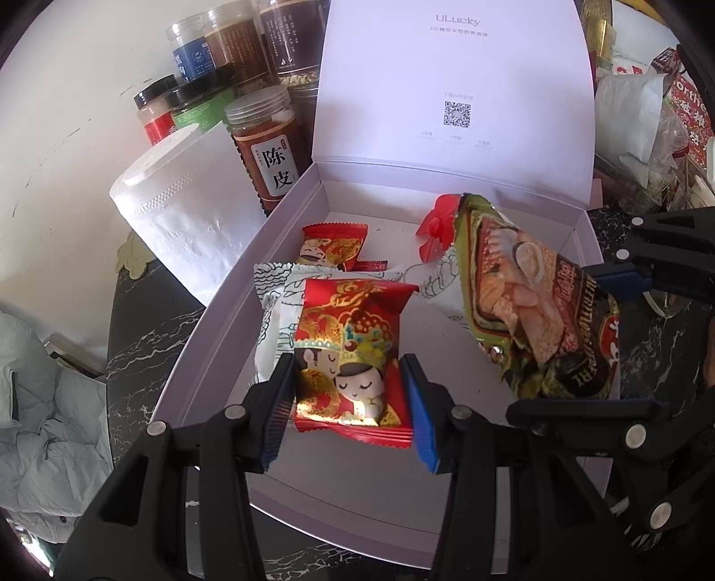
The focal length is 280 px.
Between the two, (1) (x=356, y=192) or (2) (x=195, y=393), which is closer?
(2) (x=195, y=393)

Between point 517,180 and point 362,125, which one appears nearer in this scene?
point 517,180

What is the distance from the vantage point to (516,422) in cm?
6.5

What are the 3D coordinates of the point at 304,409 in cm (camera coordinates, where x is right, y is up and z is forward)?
(-1.7, -4.7, 9.7)

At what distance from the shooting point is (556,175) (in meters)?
0.142

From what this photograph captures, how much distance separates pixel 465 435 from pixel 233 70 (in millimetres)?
322

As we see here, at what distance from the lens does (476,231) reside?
0.092 meters

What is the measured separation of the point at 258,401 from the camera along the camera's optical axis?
0.261 feet

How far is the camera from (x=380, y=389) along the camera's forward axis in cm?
9.4

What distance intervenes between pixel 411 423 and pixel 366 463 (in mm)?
67

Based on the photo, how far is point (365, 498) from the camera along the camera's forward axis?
0.389 feet

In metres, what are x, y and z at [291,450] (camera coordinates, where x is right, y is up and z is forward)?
(-0.034, -0.097, 0.139)

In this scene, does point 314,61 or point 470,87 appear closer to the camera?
point 470,87

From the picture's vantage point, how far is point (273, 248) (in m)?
0.179

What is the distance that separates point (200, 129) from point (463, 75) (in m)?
0.183

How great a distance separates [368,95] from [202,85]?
0.148 metres

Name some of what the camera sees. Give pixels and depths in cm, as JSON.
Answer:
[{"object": "open box", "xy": [285, 214], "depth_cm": 18.5}, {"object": "red packet", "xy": [352, 352], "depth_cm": 10.0}]

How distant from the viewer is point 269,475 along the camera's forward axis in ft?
0.431
